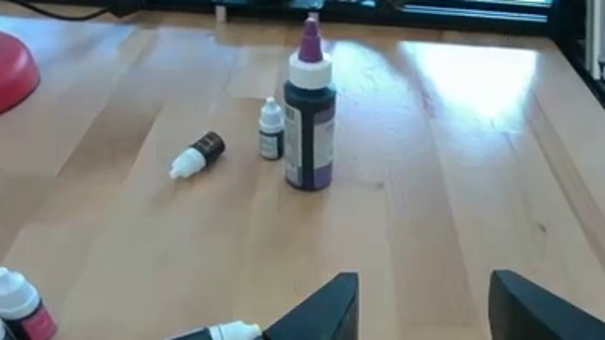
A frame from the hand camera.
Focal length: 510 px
how wide would u say the tall purple bottle @ [311, 95] is
(in cm) Just the number. -> 3.2
Can you estimate how long the tall purple bottle @ [311, 95] is, in cm? Just the number. -> 11.7
How far away from the viewer does the tall purple bottle @ [311, 95] sit, in cm? Just the number. -> 32.3
